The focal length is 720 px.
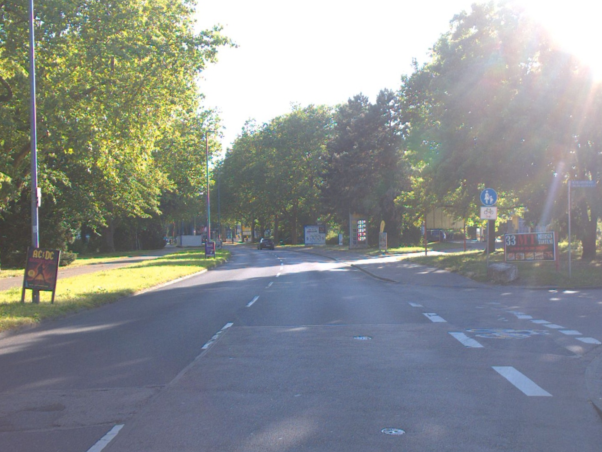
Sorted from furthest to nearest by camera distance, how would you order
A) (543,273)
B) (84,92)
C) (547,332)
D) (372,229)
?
(372,229) → (84,92) → (543,273) → (547,332)

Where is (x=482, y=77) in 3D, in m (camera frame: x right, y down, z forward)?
(7.20, -5.61, 28.36)

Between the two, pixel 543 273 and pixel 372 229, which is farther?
pixel 372 229

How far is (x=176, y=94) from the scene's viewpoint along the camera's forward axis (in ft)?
113

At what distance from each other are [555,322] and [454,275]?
43.5 ft

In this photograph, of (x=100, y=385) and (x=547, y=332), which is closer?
(x=100, y=385)

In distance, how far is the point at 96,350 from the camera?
1058 centimetres

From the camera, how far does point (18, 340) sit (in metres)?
12.3

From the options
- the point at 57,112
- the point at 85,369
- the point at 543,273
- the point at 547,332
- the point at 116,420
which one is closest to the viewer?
the point at 116,420

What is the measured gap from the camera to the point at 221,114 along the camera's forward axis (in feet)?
241

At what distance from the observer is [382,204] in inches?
2596

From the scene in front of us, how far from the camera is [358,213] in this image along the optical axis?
232 feet

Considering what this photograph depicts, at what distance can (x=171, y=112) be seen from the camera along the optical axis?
116ft

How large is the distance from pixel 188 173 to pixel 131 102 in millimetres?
34129

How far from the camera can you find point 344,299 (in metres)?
17.9

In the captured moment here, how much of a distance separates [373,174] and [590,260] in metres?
43.3

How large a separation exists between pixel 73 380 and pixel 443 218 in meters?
39.9

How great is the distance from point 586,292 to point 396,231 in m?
45.2

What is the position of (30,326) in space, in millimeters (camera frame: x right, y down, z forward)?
(-5031, 1784, 13770)

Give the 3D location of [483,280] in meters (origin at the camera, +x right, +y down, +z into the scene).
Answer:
(5.99, 1.70, 23.46)

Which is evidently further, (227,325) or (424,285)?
(424,285)

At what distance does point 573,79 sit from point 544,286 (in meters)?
8.46

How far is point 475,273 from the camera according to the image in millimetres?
25196
